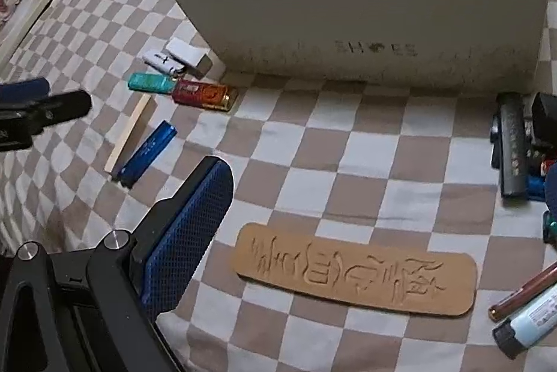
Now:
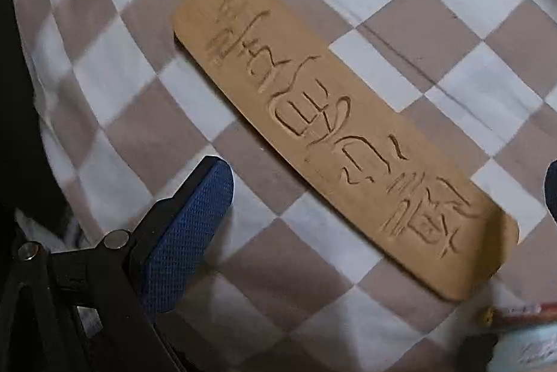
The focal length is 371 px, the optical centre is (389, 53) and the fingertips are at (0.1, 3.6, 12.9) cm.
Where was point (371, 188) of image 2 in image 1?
[375, 285]
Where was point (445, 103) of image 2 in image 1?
[388, 223]
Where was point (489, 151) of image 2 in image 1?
[428, 229]
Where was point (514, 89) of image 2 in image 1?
[422, 191]
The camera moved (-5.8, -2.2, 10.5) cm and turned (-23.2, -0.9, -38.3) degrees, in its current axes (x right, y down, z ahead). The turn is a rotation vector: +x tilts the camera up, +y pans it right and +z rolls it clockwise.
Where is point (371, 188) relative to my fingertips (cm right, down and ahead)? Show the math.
In image 1: (375, 285)
Lens distortion: too large to triangulate
Depth ~ 13.0 cm
Right of the camera ~ -0.7 cm
Down from the camera ~ 5.0 cm
From the fingertips = (right, down, depth) - fingertips = (-0.7, 5.0, 13.0) - (0.1, 3.6, 12.9) = (-0.8, 1.4, 0.1) cm
Between the fingers? maybe
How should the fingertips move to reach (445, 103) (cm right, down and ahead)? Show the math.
In image 1: (388, 223)
Lens distortion: too large to triangulate
Depth ~ 14.6 cm
Right of the camera = (x - centre x) * depth / focal length = (445 - 389) * 14.6 / 371 = 2.2 cm
Down from the camera = (y - centre y) * depth / focal length = (103 - 53) * 14.6 / 371 = 2.0 cm
From the fingertips = (right, down, depth) - fingertips = (2.2, 2.0, 14.6) - (0.1, 3.6, 12.9) = (2.1, -1.6, 1.7) cm
Between the fingers? no
